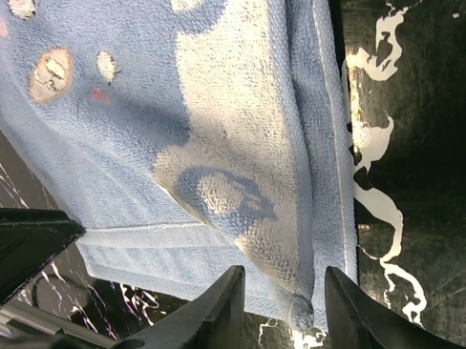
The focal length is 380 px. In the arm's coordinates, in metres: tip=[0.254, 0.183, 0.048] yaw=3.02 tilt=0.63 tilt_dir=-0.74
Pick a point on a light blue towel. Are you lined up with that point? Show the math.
Light blue towel: at (180, 120)
Spot straight below the gripper: (283, 275)
Gap right in the image ~ -0.074 m
Gap up in the image ~ 0.046 m
Image right, in the arm's axes = (cos(yaw), sin(yaw)) = (cos(3.02), sin(3.02)) = (-0.993, 0.121)
Image up, in the arm's axes = (-sin(yaw), cos(yaw)) = (-0.121, -0.993)
Move = gap right * image right + gap up * image up = -0.074 * (-0.993, 0.121) + 0.046 * (-0.121, -0.993) = (0.068, -0.055) m
Target = tip + move = (0.254, 0.183) + (0.068, -0.055) = (0.322, 0.128) m
Length of the move = sqrt(0.068**2 + (-0.055)**2) = 0.087 m
Lined up (within 0.02 m)? 0.087 >= 0.02, so no
